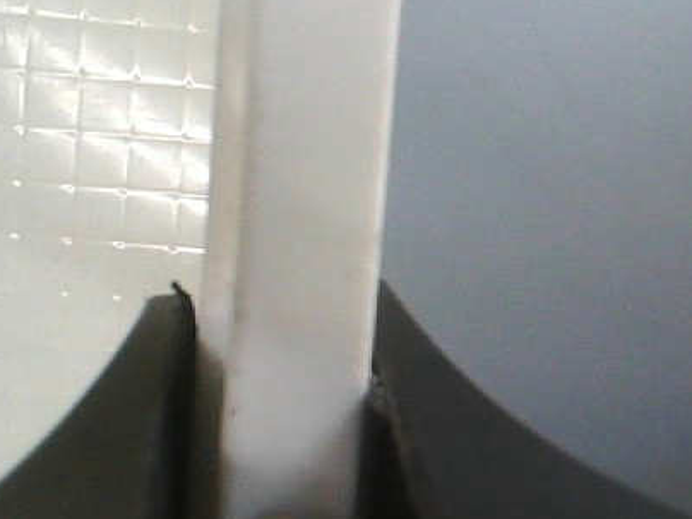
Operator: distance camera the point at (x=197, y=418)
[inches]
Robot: It's about 4 inches away.
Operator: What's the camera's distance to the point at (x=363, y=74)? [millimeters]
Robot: The depth is 91 millimeters.
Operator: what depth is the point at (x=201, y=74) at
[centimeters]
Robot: 31 centimeters or so.
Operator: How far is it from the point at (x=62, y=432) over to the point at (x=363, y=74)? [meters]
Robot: Approximately 0.05 meters.
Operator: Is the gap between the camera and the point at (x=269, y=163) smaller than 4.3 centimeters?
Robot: no
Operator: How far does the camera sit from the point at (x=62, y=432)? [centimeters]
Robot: It's 9 centimeters away.
